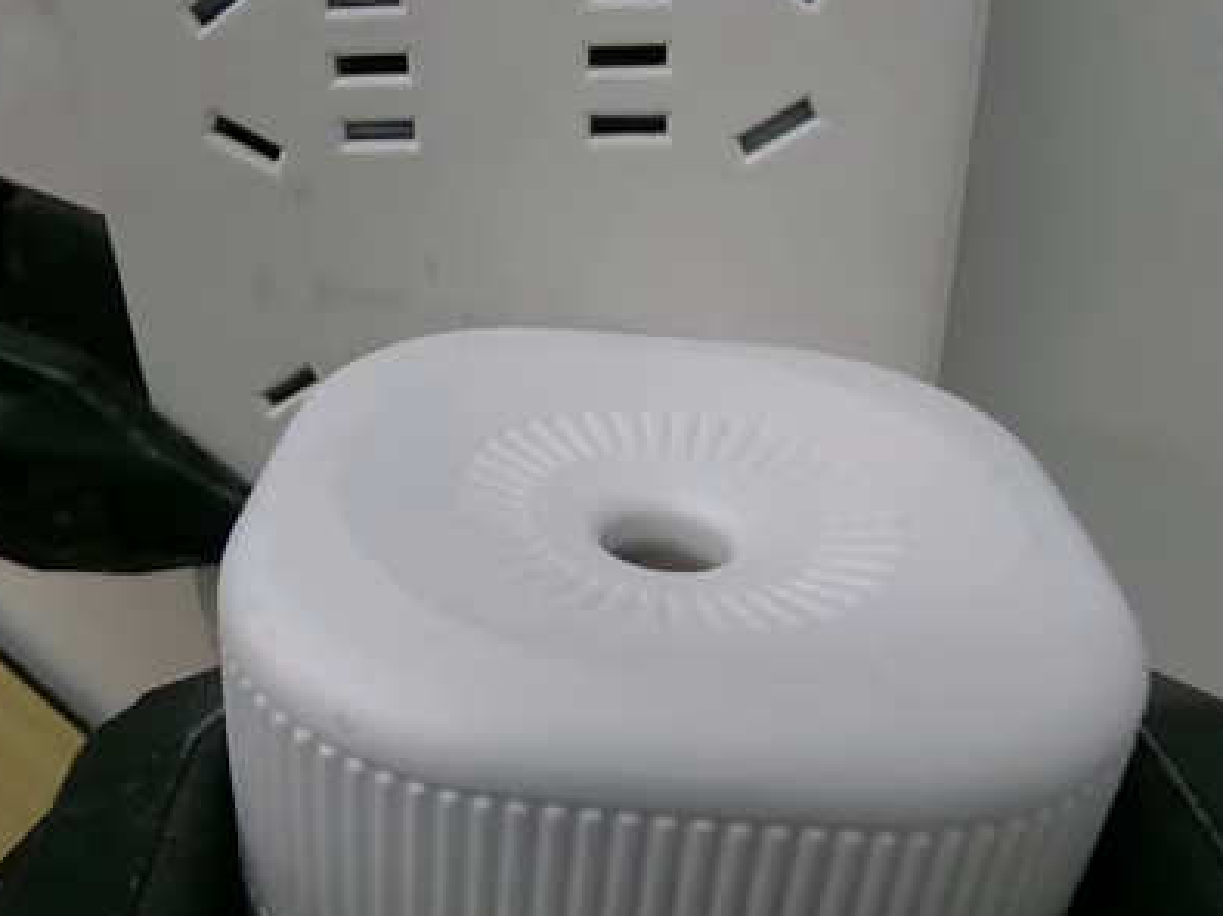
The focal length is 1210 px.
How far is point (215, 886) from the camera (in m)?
0.076
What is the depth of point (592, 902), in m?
0.064
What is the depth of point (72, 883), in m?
0.066
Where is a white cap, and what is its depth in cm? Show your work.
Pixel: (685, 685)
Endpoints: (234, 744), (1098, 822)
Span in pixels = √((1098 − 234)² + (822 − 744)²) = 868 px
Physical span ≈ 4.9 cm
Depth = focal length × physical span ÷ span in pixels = 1210 × 4.9 ÷ 868 = 6.8 cm
